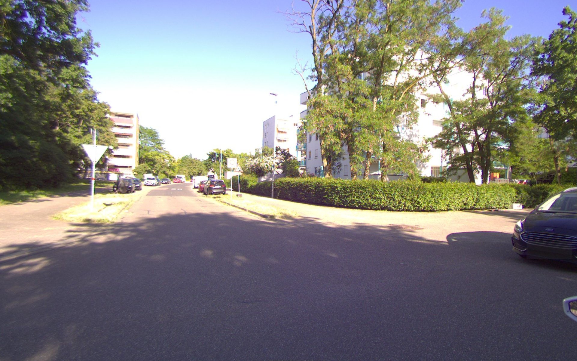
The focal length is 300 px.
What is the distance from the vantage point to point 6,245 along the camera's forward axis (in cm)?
665

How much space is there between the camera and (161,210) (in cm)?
1419

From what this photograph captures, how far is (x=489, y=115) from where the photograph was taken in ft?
76.8

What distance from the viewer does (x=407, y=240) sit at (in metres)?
8.35

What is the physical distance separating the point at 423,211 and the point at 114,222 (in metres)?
13.8

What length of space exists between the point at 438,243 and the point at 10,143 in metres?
29.8

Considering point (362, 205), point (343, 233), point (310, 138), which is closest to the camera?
point (343, 233)

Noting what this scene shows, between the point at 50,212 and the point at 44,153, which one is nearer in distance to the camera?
the point at 50,212

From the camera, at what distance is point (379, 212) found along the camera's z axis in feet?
46.9

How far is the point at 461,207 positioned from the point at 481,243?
10.2 metres

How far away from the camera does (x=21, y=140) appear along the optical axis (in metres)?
22.6

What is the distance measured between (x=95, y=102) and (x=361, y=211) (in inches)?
1471

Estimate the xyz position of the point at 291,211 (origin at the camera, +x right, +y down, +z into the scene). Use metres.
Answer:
(0.05, 1.32, 14.24)

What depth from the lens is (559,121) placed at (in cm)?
1892

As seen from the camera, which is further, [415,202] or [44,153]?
[44,153]

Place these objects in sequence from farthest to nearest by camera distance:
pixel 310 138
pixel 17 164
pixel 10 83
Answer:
pixel 310 138, pixel 17 164, pixel 10 83

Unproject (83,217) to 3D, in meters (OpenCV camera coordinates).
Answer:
(-7.38, 1.18, 10.54)

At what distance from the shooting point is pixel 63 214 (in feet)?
35.1

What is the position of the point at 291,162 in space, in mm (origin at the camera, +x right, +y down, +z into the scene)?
(130, -2849, 43454)

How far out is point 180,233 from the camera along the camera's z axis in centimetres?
829

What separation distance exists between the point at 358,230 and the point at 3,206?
14.2 meters

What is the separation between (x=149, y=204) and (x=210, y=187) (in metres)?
12.8

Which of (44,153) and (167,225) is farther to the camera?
(44,153)
